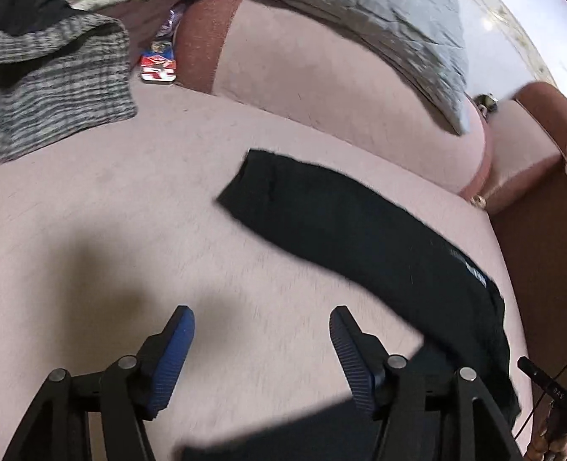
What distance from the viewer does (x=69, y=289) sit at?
0.152m

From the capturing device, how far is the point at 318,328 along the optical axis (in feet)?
0.747

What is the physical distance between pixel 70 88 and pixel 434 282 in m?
0.551

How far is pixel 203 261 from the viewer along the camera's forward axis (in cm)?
21.9

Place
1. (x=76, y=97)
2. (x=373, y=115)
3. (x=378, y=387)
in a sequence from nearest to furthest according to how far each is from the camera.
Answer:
1. (x=378, y=387)
2. (x=76, y=97)
3. (x=373, y=115)

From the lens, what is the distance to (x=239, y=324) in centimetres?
20.1

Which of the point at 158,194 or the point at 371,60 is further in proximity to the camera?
the point at 371,60

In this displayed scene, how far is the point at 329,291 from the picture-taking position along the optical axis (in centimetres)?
25.4

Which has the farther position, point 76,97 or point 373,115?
point 373,115

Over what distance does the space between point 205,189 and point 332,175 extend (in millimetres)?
162

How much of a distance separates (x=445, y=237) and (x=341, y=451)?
1.303ft

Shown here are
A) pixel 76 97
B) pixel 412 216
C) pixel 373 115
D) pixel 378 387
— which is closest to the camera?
pixel 378 387

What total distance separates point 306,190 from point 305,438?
10.08 inches

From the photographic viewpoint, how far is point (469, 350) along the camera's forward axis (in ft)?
0.819

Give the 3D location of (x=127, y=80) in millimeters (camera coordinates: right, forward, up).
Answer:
(-222, 284, 225)

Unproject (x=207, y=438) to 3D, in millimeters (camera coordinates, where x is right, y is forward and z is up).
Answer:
(-52, 139, -152)

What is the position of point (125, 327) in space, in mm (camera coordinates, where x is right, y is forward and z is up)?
(-118, 160, -73)

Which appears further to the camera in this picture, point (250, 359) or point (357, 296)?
point (357, 296)

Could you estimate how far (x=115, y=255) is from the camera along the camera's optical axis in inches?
7.31

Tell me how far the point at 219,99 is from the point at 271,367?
395mm

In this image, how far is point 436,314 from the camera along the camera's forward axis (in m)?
0.274

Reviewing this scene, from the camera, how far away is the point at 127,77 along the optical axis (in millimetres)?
283

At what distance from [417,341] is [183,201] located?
0.308 metres
